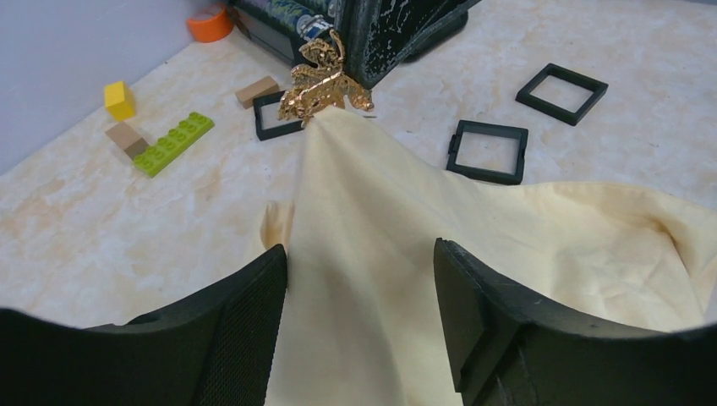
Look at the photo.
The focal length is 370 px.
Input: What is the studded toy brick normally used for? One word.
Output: Building
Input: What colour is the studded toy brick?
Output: The studded toy brick is lime green.
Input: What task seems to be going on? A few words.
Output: Lifting or handling a cloth
Input: Which is further into the scene, the pale yellow garment at x=373, y=211 or the black square frames at x=488, y=150?
Output: black square frames
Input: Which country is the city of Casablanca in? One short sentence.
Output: Casablanca is in Morocco.
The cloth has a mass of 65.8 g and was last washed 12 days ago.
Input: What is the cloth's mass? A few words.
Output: 65.8 g
